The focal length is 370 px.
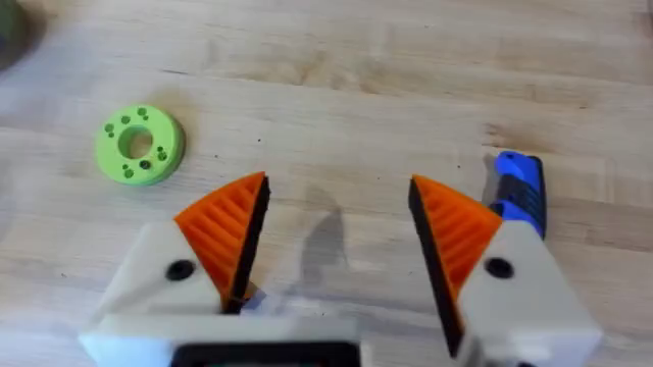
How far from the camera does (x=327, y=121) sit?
16.84 inches

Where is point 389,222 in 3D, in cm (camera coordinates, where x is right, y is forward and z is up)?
(6.2, 40.0, -4.8)

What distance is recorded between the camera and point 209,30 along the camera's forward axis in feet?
1.502

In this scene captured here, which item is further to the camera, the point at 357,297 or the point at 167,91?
the point at 167,91

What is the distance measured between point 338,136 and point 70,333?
339 mm

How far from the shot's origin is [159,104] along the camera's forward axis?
1.422 ft

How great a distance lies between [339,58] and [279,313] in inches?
11.63

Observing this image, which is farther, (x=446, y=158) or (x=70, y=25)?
(x=70, y=25)

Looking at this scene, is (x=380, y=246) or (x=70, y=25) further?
(x=70, y=25)

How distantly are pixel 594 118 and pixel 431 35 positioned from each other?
0.211 m

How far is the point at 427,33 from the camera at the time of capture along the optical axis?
0.456 meters

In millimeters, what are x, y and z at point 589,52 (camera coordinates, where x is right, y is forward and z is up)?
(311, 450, 151)

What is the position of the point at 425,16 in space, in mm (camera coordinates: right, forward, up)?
(118, 462, 199)

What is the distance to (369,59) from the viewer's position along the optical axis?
0.447 m

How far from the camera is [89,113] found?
0.430 m

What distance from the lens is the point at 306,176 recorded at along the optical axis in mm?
412

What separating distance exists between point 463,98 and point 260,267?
0.976 feet

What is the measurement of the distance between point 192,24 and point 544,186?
0.442 meters

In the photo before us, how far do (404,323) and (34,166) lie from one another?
0.435 metres

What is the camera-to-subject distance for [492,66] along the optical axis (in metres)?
0.445

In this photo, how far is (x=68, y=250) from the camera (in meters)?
0.392
